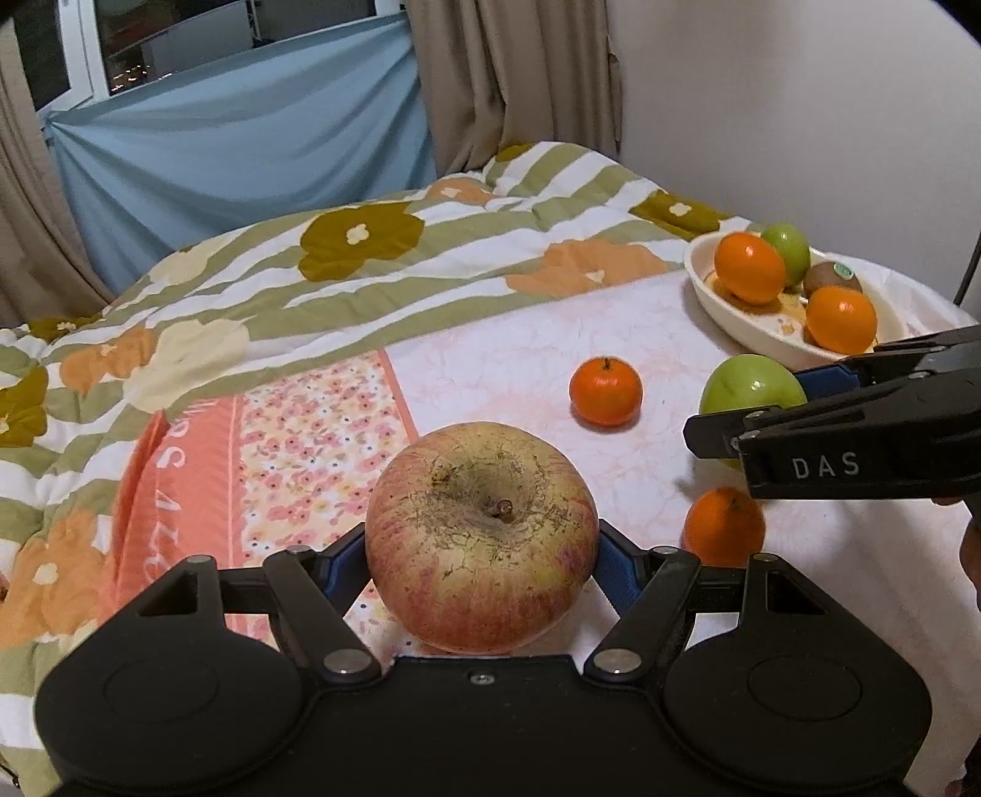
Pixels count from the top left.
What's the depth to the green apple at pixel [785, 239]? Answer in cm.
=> About 30.1 cm.
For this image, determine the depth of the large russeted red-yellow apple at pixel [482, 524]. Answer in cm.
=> About 11.4 cm.
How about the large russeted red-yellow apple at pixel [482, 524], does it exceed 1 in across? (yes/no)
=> Yes.
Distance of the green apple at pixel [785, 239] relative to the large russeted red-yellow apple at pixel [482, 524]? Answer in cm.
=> About 36.5 cm.
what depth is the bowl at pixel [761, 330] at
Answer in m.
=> About 0.239 m.
